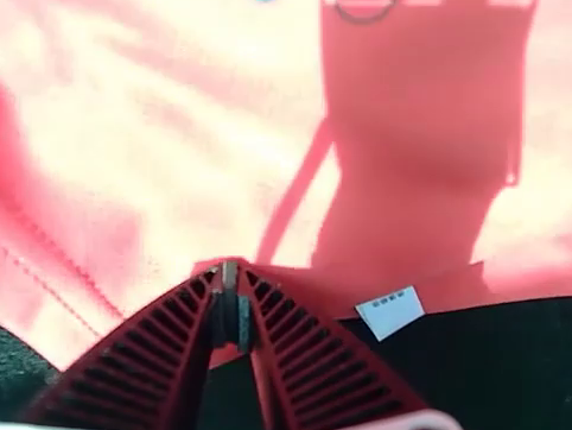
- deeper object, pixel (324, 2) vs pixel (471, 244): Pixel (471, 244)
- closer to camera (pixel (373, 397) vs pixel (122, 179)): Pixel (373, 397)
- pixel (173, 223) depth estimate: 4.9 inches
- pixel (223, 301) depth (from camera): 4.7 inches
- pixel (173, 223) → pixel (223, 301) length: 0.9 inches
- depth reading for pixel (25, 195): 4.8 inches
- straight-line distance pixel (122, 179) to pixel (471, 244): 3.3 inches
